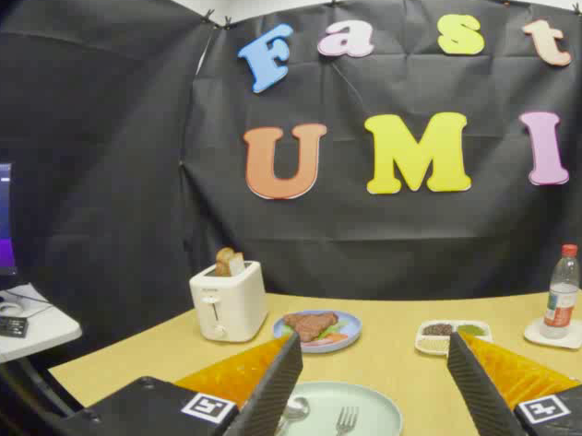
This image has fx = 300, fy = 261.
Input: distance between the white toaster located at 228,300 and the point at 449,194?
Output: 749 millimetres
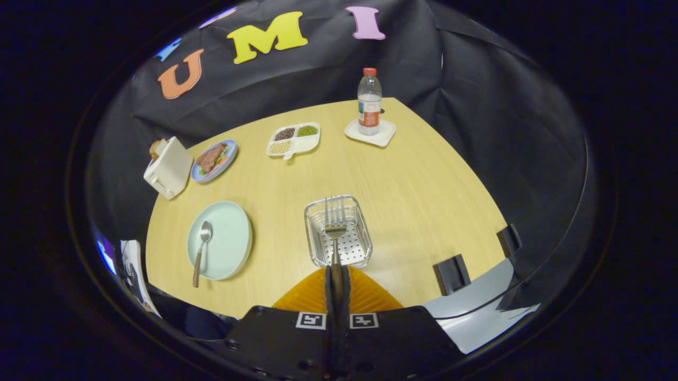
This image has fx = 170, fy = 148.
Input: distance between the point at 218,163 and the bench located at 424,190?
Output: 614 millimetres
